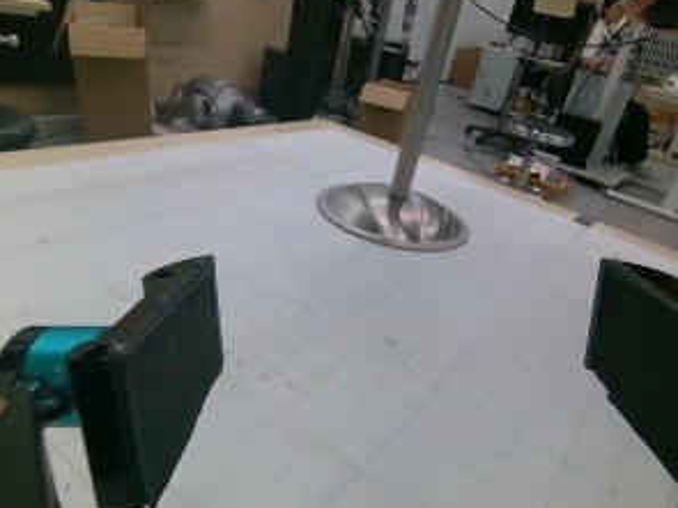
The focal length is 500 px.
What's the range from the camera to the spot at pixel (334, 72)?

Approximately 4.06 metres.

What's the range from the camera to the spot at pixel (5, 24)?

Approximately 2.22 metres.

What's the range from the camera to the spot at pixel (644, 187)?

Approximately 3.58 metres.

